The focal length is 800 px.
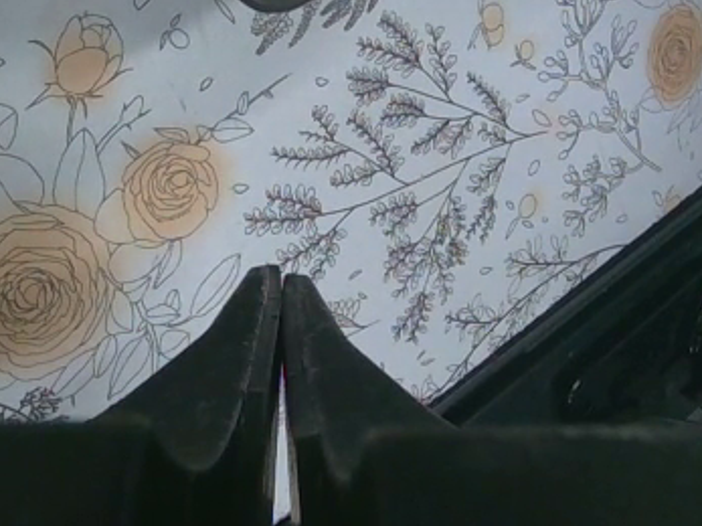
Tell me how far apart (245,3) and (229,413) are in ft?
0.461

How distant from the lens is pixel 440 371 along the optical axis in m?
0.278

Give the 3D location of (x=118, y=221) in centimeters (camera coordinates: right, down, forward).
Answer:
(-5.7, -1.0, 19.1)

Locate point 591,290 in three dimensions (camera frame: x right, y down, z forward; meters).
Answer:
(0.094, 0.010, 0.322)

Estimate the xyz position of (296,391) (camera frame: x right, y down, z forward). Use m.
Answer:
(-0.006, 0.014, 0.090)

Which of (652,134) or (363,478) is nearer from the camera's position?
(363,478)

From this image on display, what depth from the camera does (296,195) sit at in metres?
0.221

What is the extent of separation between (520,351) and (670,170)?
10.4 cm

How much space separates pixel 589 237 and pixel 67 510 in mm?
299

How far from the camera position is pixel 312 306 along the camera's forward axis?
12.3 centimetres

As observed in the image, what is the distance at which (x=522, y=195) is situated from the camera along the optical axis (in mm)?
282

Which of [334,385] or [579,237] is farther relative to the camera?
[579,237]

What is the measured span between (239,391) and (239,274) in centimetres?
13.1

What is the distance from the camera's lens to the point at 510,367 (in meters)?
0.302

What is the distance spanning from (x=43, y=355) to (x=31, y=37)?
0.075 meters

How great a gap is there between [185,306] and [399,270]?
75 mm

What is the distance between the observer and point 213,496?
4.6cm

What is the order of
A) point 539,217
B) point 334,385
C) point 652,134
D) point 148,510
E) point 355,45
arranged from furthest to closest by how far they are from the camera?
1. point 652,134
2. point 539,217
3. point 355,45
4. point 334,385
5. point 148,510

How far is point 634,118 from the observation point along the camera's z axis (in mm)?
311

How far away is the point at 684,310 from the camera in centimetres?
35.5

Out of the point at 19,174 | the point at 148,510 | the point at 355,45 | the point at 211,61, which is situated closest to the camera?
the point at 148,510

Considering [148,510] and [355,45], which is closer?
[148,510]

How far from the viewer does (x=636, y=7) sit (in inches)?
11.56
